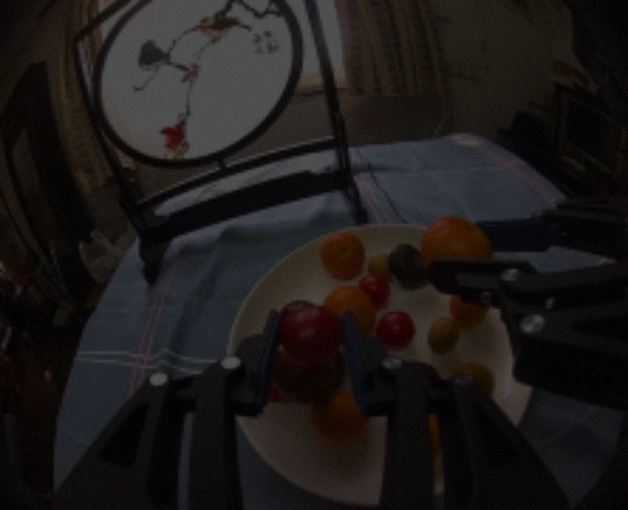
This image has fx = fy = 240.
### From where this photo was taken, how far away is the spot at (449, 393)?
The depth is 6.2 cm.

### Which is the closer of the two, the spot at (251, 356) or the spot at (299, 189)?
It's the spot at (251, 356).

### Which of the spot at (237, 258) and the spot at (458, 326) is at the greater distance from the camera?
Farther: the spot at (237, 258)

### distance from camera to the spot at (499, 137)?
It's roughly 84.5 cm from the lens.

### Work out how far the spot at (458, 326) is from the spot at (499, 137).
Just about 129.2 cm.

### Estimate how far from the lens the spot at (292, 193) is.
Looks like 34.8 cm.

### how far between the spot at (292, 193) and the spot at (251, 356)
That's roughly 29.6 cm.

